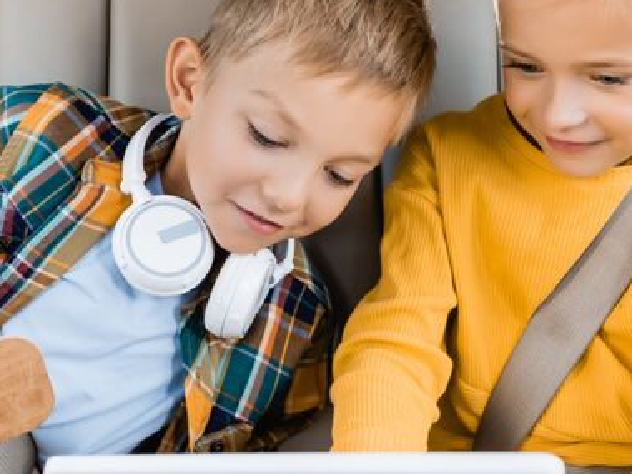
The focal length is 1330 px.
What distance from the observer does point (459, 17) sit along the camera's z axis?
1630 mm

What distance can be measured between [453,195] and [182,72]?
308 millimetres

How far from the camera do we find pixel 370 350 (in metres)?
1.32

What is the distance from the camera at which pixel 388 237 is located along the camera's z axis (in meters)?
1.42

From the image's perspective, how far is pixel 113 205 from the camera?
140 centimetres

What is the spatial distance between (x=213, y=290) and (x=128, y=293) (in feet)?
0.36

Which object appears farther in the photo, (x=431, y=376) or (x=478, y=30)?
(x=478, y=30)

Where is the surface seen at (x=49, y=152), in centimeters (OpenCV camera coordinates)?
(-29, -9, 141)

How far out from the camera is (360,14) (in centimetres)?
126

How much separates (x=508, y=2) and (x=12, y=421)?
57 cm

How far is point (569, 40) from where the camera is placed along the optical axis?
118cm

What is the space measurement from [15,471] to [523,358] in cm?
53

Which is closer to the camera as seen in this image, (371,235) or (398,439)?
(398,439)

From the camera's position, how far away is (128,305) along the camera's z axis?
138 centimetres

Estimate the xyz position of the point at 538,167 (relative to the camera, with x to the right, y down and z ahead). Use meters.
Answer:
(0.22, -0.07, 1.37)

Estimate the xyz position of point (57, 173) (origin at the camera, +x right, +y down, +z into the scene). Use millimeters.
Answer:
(-276, -68, 1404)

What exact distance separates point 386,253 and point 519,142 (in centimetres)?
18

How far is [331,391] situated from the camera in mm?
1315

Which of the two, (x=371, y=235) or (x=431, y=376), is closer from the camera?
(x=431, y=376)

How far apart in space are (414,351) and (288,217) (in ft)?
0.64

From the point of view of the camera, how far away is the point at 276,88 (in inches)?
49.2
